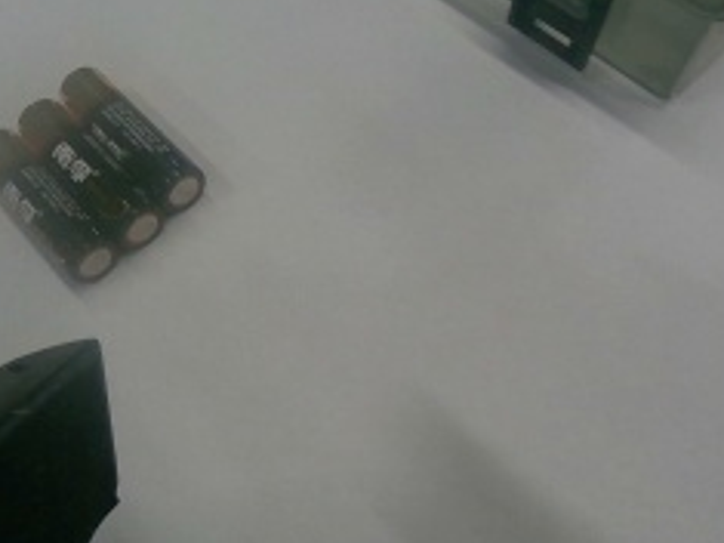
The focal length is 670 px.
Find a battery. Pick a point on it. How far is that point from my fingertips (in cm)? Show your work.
Where the fingertips would meet: at (427, 371), depth ≈ 11.2 cm
Battery: at (109, 118), depth ≈ 17.6 cm
Ahead = object depth - fingertip depth = 17.6 - 11.2 = 6.4 cm
Right of the fingertips ≈ -7.9 cm
Down from the fingertips ≈ -6.3 cm
Total distance = √(ahead² + right² + down²) = √(6.4² + (-7.9)² + (-6.3)²) = 12.0 cm
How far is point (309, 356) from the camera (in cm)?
16.5
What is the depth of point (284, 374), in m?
0.163
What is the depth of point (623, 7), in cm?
17.1
